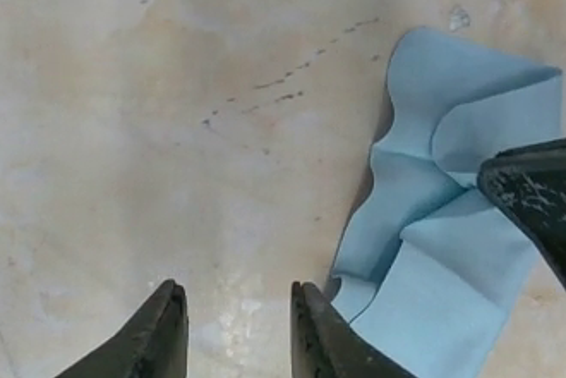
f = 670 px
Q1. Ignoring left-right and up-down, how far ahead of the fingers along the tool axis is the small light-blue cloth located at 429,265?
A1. 5.4 cm.

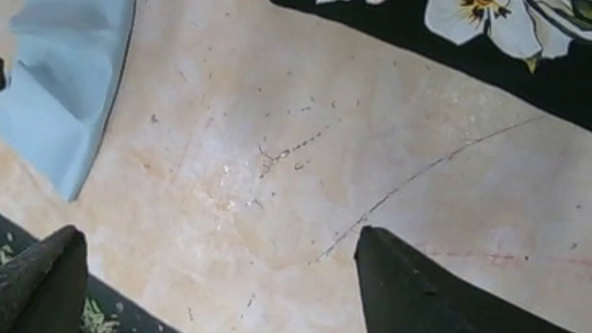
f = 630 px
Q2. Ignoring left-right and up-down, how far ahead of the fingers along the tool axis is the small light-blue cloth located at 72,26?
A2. 15.8 cm.

